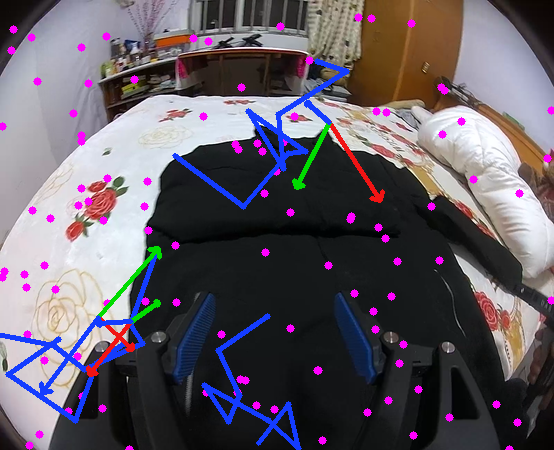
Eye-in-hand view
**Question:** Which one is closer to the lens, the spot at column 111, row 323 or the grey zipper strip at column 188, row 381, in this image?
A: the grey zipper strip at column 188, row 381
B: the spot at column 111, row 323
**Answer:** A

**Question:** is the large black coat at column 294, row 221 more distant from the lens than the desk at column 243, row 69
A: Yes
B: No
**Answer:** B

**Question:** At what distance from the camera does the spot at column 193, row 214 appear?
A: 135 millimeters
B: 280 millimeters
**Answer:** B

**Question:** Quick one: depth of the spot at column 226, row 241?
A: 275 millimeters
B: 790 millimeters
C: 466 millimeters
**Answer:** A

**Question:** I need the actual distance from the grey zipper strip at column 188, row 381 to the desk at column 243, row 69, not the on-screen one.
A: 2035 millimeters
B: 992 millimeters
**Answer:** A

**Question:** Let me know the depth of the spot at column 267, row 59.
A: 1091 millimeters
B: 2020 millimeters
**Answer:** A

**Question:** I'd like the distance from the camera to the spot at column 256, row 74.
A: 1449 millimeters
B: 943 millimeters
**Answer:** A

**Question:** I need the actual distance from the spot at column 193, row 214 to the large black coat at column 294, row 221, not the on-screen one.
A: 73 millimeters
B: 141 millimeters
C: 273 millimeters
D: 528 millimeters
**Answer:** B

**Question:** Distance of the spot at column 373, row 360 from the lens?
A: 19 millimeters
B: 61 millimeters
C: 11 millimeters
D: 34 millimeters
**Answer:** B

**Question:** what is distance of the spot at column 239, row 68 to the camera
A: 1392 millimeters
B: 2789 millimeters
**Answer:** A

